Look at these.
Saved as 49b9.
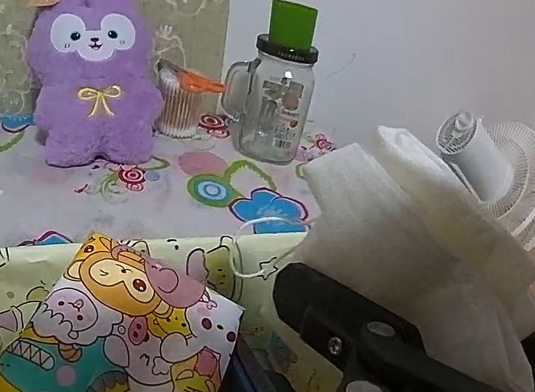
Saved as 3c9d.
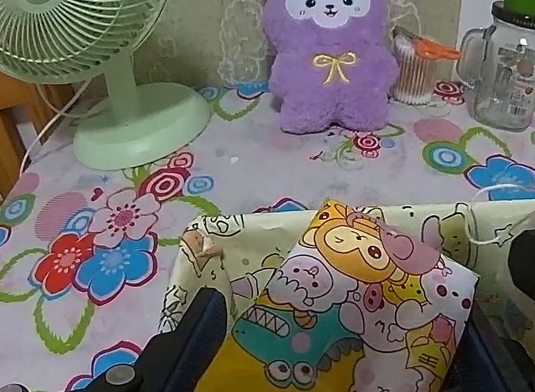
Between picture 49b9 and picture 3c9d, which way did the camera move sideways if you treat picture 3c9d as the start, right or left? right
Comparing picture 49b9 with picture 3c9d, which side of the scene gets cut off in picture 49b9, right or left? left
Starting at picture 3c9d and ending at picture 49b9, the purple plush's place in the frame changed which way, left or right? left
